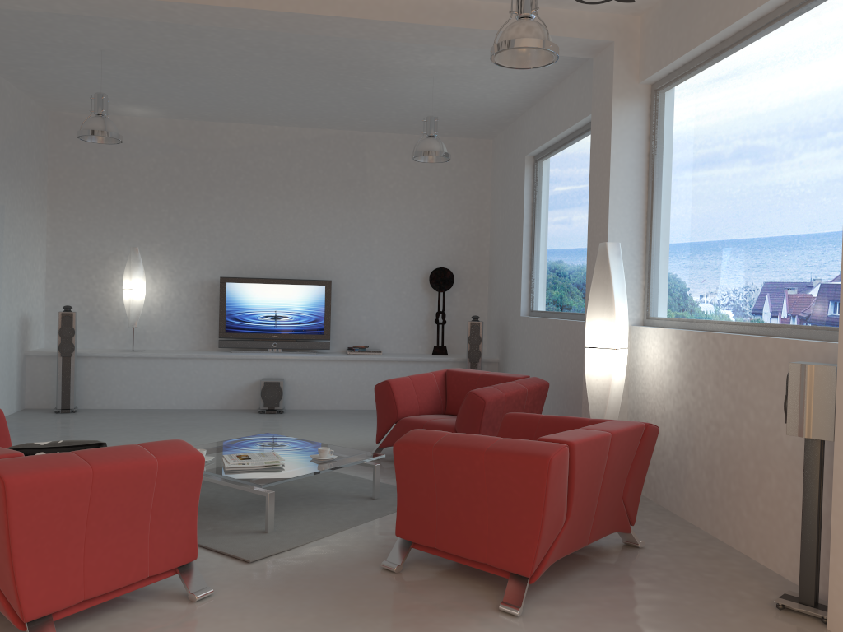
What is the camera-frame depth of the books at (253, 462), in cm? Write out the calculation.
Edge pixels: (223, 462), (283, 458)
Physical size across the view ≈ 37.9 cm
Size in pixels = √((283 - 223)² + (462 - 458)²) = 60 px
Focal length ≈ 730 px
Depth = focal length · physical size / size in pixels = 730 · 37.9 / 60 = 461.1 cm
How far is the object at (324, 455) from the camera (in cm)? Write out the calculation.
Edge pixels: (310, 455), (337, 456)
Physical size across the view ≈ 17.2 cm
Size in pixels = √((337 - 310)² + (456 - 455)²) = 27 px
Depth = focal length · physical size / size in pixels = 730 · 17.2 / 27 = 465.0 cm
